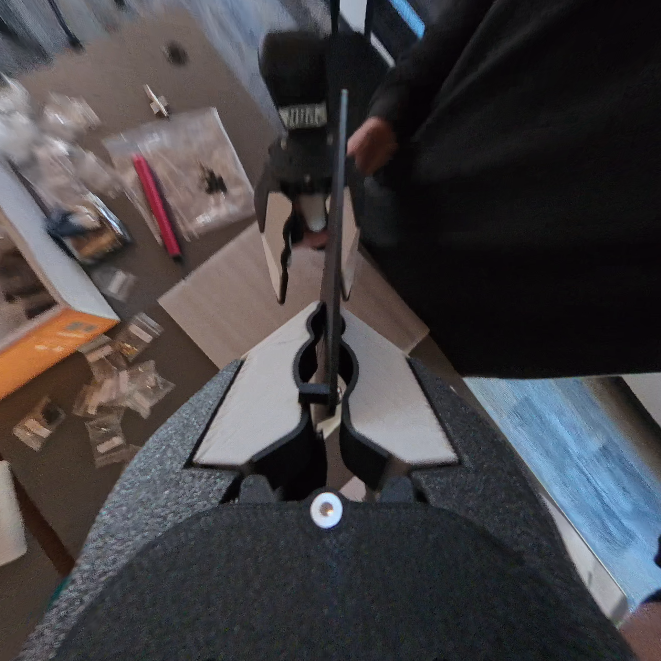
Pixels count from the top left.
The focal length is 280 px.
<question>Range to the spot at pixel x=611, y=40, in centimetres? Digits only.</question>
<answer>18.7</answer>
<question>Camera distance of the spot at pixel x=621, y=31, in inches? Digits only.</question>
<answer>7.2</answer>
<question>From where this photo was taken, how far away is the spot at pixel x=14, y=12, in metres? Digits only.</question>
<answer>1.466</answer>
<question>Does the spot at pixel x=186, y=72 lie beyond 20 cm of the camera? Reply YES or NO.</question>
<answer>YES</answer>
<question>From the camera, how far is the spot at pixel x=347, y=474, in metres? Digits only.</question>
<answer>0.411</answer>
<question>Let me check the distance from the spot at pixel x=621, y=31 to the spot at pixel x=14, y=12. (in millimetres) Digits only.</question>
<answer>2706</answer>
